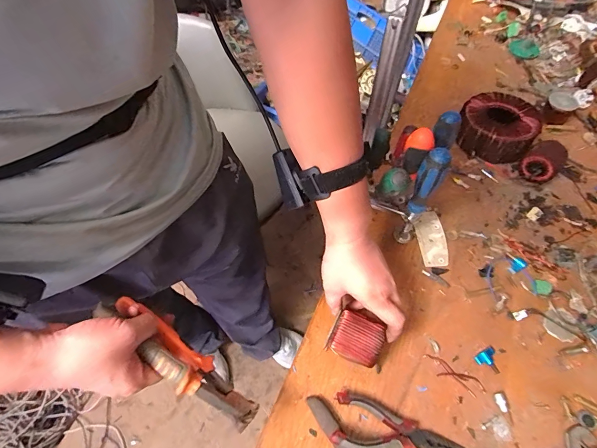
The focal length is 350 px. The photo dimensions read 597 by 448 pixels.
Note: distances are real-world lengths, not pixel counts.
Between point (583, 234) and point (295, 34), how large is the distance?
1.905 feet

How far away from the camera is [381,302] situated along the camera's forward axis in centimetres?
39.2

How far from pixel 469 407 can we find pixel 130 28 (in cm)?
51.8

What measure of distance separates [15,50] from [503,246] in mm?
617

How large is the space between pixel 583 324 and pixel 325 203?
0.42 metres

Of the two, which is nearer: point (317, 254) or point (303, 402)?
point (303, 402)

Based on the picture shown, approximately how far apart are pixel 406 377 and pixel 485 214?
1.037 ft

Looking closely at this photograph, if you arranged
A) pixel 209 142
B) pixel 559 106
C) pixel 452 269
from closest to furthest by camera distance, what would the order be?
1. pixel 209 142
2. pixel 452 269
3. pixel 559 106

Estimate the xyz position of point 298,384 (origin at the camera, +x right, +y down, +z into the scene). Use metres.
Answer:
(0.000, 0.204, 0.439)

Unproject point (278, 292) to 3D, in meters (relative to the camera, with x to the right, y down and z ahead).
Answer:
(-0.073, 0.253, 1.282)

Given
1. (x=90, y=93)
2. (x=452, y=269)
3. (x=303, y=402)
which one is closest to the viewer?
(x=90, y=93)

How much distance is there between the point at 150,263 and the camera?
460 millimetres

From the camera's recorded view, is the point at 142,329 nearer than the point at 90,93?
No

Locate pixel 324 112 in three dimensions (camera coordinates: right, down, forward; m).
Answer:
(0.023, -0.100, 0.310)

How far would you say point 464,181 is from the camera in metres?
0.62

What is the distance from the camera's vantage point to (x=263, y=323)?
3.293ft

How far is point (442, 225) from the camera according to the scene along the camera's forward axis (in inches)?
22.85

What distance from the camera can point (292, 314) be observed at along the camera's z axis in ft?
4.08

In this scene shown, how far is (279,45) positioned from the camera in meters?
0.28

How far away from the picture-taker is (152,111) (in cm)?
35.1

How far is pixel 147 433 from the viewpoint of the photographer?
1028 mm

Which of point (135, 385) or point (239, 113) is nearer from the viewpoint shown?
point (135, 385)

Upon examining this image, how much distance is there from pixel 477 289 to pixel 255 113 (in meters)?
0.87
